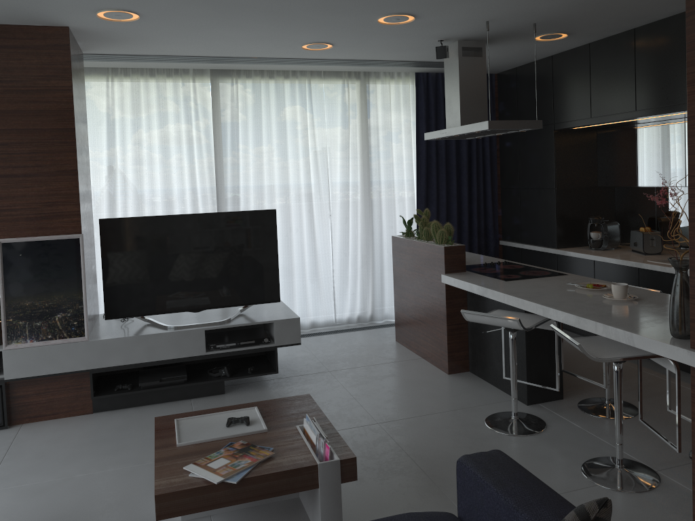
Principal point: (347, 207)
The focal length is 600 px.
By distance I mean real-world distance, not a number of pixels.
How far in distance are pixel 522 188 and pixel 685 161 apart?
1.61 meters

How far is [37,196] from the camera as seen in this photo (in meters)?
3.85

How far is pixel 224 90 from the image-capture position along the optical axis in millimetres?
5646

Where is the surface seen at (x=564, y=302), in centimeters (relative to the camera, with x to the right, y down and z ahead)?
(120, 53, 332)

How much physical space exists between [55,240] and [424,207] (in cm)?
357

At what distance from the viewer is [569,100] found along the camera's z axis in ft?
17.4

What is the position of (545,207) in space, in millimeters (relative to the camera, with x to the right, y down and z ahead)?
(1888, 9, 5720)

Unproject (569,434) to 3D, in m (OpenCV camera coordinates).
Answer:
(1.26, 1.29, 3.39)

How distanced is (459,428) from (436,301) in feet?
4.00

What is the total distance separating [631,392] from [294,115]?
370cm

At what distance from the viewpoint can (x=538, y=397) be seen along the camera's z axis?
12.6ft

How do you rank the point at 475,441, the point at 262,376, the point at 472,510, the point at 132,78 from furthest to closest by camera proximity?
the point at 132,78 > the point at 262,376 > the point at 475,441 > the point at 472,510

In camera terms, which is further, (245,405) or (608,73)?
(608,73)

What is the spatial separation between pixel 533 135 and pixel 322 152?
81.4 inches

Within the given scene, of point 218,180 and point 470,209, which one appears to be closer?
point 218,180

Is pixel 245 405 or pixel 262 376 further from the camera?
pixel 262 376

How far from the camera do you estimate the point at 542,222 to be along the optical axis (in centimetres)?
577

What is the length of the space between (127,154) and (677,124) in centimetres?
469

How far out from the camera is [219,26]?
4019 mm

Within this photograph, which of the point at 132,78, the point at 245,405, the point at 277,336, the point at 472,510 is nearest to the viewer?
the point at 472,510

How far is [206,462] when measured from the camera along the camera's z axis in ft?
8.10

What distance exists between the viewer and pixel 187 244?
4.29 m

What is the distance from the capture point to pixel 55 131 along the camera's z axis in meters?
3.87
